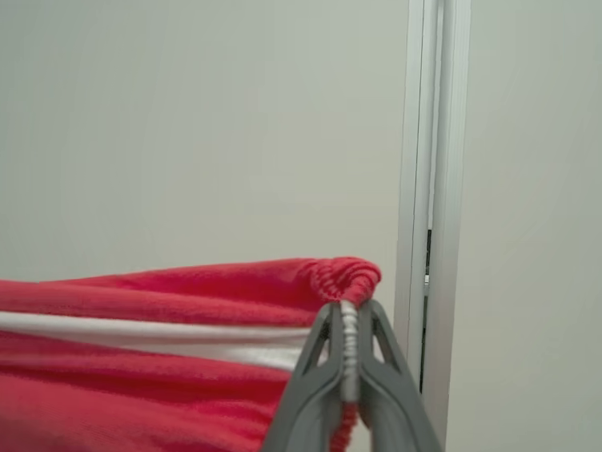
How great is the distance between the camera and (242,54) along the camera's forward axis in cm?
58.3

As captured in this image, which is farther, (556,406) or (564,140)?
(564,140)

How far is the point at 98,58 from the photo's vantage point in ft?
2.225

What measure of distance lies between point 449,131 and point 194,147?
34.8cm

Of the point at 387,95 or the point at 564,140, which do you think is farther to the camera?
the point at 387,95

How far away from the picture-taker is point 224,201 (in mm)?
570

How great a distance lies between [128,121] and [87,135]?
0.079 m

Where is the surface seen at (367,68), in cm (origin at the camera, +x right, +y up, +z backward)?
(8.4, 19.5, -51.6)

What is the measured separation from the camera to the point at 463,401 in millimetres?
425

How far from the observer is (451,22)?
0.483 m

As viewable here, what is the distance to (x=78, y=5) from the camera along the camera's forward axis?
0.705 m

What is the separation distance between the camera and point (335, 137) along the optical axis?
52.3 centimetres

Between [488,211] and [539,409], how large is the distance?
23.1cm

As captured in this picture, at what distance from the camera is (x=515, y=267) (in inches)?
16.66

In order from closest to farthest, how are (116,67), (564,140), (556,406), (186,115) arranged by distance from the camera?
(556,406), (564,140), (186,115), (116,67)

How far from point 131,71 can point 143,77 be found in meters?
0.025

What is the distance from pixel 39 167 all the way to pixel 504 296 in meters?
0.733

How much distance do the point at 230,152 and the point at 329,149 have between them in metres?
0.142

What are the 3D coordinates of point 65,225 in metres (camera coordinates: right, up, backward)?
(-0.372, -0.002, -0.672)

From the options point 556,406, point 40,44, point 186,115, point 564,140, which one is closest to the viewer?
point 556,406

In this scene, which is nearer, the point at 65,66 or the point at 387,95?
the point at 387,95

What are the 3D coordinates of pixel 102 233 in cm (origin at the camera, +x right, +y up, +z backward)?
(-30.3, -1.4, -64.3)

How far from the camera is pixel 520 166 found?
43.6 cm
